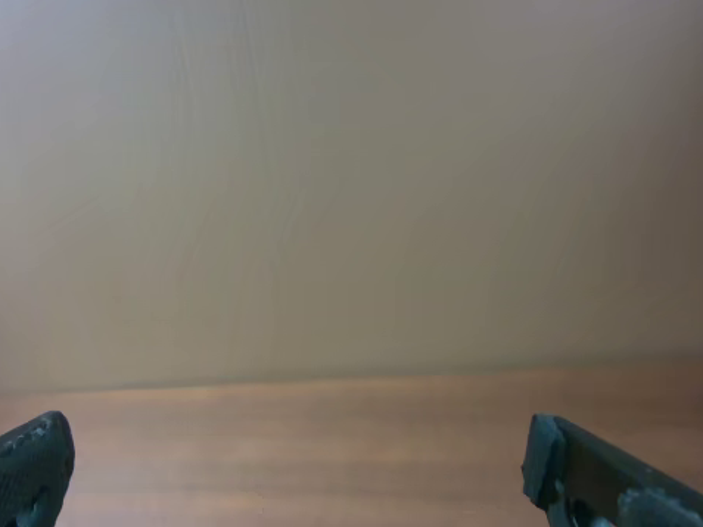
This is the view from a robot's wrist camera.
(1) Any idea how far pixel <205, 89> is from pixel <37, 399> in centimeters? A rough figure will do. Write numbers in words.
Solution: Sixty-one centimetres
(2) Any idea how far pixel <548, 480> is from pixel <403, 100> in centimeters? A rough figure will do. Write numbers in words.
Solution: Fifty-four centimetres
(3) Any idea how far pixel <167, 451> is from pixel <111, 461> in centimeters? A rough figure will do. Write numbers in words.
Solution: Seven centimetres
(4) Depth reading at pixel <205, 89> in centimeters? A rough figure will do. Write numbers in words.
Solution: Sixty-one centimetres
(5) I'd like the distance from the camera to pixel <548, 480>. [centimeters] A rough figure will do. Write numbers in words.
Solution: Nine centimetres
